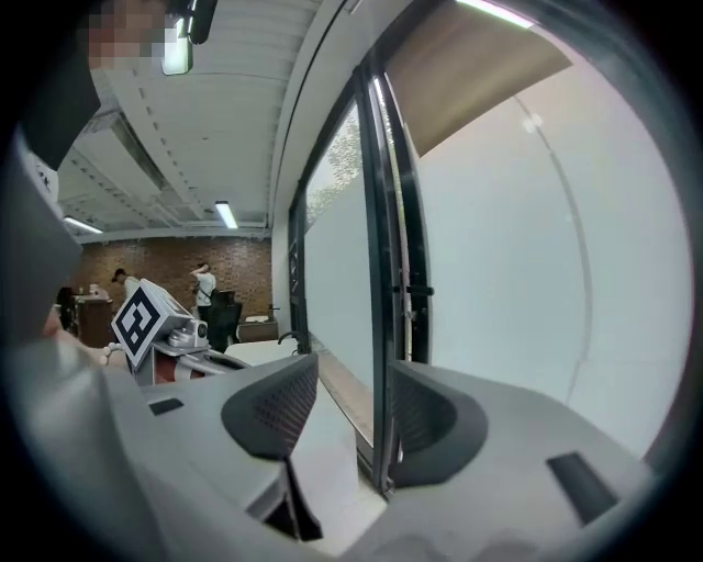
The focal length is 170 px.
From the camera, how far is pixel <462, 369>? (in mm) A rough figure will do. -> 377 mm
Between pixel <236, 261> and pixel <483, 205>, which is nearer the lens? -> pixel <483, 205>
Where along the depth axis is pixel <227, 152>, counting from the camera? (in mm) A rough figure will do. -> 1439 mm
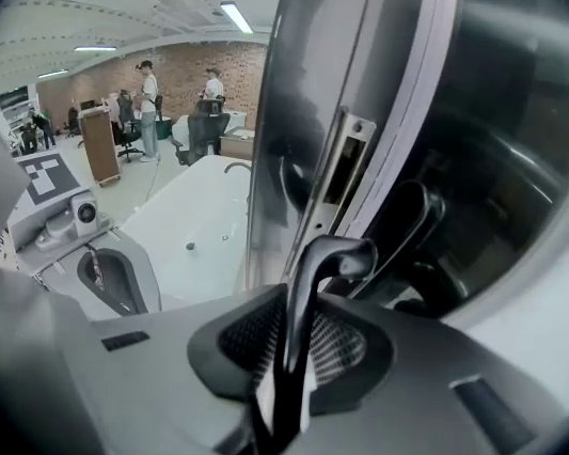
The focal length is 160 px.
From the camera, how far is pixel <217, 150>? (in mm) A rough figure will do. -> 1779 mm
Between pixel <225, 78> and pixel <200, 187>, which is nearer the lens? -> pixel <200, 187>
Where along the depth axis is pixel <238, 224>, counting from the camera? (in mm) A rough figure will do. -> 1361 mm
